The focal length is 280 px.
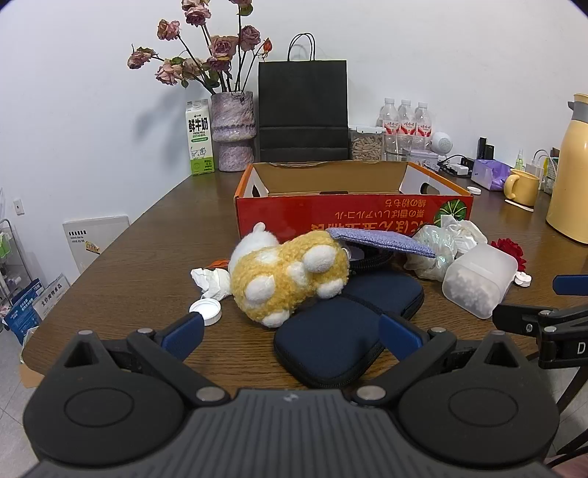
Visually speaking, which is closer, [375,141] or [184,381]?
[184,381]

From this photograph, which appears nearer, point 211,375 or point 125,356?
point 125,356

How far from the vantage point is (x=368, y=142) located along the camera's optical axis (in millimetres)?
751

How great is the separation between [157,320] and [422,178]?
489mm

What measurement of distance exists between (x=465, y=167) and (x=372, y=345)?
2.800ft

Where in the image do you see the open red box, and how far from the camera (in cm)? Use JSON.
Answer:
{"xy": [353, 213], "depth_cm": 33.1}

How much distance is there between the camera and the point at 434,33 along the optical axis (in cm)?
64.7

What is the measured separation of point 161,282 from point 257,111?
650 mm

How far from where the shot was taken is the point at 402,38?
671mm

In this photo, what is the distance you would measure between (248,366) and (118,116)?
1024mm

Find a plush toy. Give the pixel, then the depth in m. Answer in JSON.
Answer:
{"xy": [290, 279], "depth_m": 0.212}

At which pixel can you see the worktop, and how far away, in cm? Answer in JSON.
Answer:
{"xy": [147, 257], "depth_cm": 35.0}

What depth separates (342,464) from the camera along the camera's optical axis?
3.7 cm

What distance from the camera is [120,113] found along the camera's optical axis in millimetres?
782

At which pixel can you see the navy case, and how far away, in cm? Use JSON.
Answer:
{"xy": [331, 342], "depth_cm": 18.2}

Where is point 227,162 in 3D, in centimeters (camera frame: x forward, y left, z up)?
(78.3, 19.3, 24.9)

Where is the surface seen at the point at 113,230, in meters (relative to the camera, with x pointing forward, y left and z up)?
(0.990, 0.759, 0.064)

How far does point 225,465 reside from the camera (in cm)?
3.6

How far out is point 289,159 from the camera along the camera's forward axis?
2.530ft

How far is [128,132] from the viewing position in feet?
2.68

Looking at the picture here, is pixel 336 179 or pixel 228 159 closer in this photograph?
pixel 336 179
